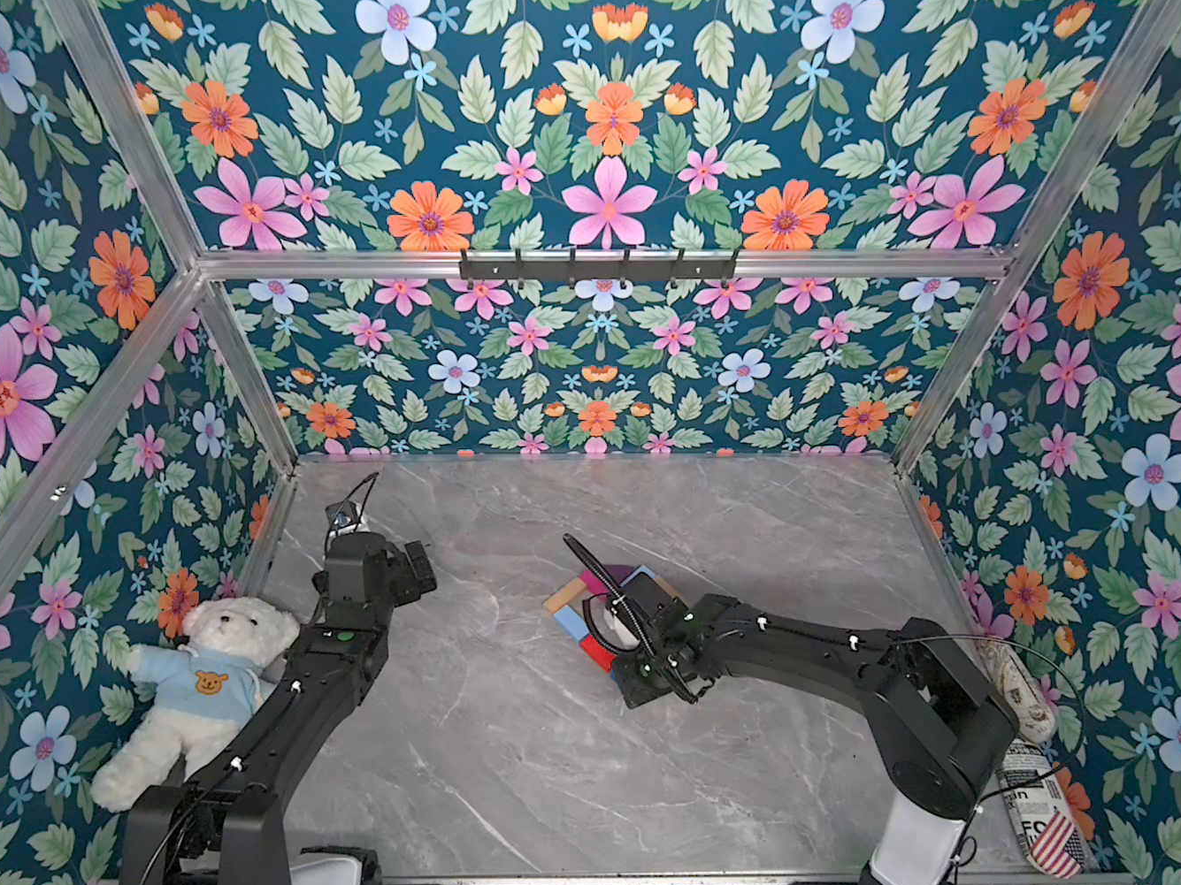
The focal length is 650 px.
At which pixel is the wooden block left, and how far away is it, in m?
(553, 606), 1.007 m
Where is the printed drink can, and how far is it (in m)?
(1046, 816), 0.796 m
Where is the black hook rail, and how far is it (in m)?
(484, 263), 0.939 m
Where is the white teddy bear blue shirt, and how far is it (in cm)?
(201, 685), 84.9 cm
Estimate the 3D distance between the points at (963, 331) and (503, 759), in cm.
97.8
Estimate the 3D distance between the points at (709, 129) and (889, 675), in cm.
69.3
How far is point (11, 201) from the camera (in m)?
0.67
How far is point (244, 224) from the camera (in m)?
0.92
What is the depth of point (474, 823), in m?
0.83
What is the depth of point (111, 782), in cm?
75.6
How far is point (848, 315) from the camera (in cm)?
103.5
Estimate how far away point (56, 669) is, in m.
0.73
